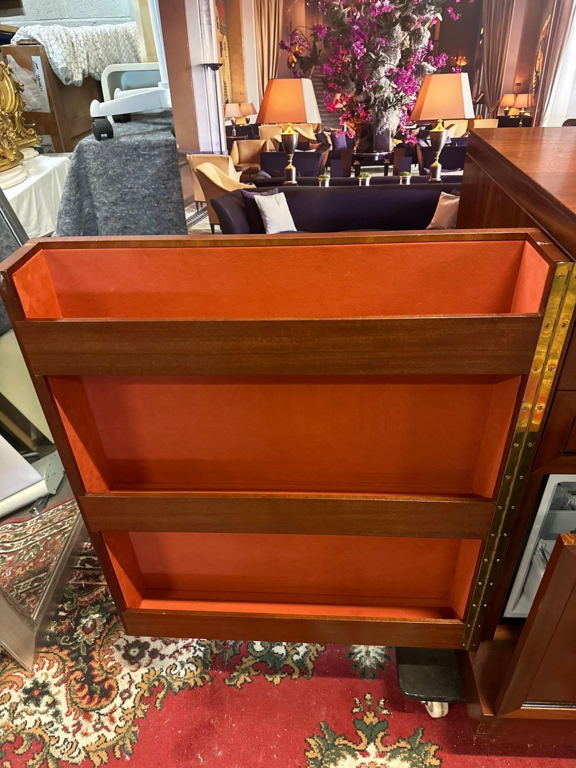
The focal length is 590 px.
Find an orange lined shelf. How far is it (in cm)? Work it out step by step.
Location: (291, 434)
Edge pixels: (68, 430), (506, 438)
Size in the image = √((506 - 68)² + (438 - 430)²) = 438 px
Real size ≈ 57.1 cm
Depth = focal length · real size / size in the image = 590 · 57.1 / 438 = 76.9 cm
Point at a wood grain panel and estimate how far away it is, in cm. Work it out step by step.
Location: (283, 345)
Edge pixels: (25, 345), (532, 345)
Size in the image = 532 - 25 = 507 px
Real size ≈ 57.0 cm
Depth = focal length · real size / size in the image = 590 · 57.0 / 507 = 66.3 cm
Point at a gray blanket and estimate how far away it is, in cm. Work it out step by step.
Location: (125, 183)
Edge pixels: (56, 235), (174, 143)
Size in the image = √((174 - 56)² + (235 - 143)²) = 150 px
Real size ≈ 41.0 cm
Depth = focal length · real size / size in the image = 590 · 41.0 / 150 = 161.3 cm
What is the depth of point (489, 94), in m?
2.168
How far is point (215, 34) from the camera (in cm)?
185.6
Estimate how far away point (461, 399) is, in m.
0.727
